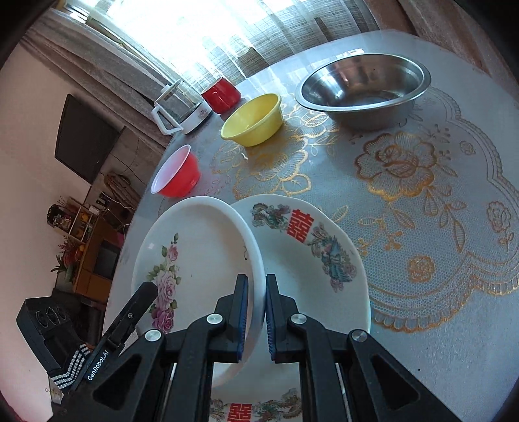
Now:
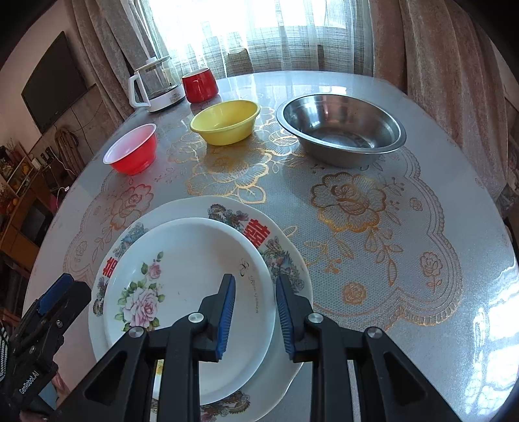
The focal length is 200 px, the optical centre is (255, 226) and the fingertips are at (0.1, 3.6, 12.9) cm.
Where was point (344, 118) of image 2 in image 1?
[365, 79]
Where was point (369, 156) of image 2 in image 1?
[401, 108]
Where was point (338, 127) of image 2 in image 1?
[363, 90]
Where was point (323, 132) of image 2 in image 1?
[351, 100]
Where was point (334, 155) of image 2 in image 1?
[365, 117]
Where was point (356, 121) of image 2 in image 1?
[377, 78]
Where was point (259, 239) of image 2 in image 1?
[304, 229]
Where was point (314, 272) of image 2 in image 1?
[374, 252]
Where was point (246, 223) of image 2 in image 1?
[289, 215]
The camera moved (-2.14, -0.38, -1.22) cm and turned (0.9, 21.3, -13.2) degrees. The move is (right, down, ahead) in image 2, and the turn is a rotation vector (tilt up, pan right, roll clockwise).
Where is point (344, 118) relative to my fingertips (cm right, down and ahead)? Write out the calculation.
Same point in image 1: (365, 79)
Lens distortion: too large to triangulate
Estimated depth ≈ 24.8 cm
Right of the camera ≈ 13.5 cm
Down from the camera ≈ -16.2 cm
Offset = (right, down, depth) - fingertips = (13.5, -16.2, 24.8) - (0.1, 3.6, 12.9) = (13.4, -19.8, 11.9) cm
Between the fingers? no
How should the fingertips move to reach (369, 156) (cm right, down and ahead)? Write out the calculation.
Same point in image 1: (401, 108)
Lens distortion: too large to triangulate
Estimated depth ≈ 18.8 cm
Right of the camera ≈ 12.7 cm
Down from the camera ≈ -7.8 cm
Offset = (right, down, depth) - fingertips = (12.7, -7.8, 18.8) - (0.1, 3.6, 12.9) = (12.6, -11.4, 5.9) cm
Between the fingers? no
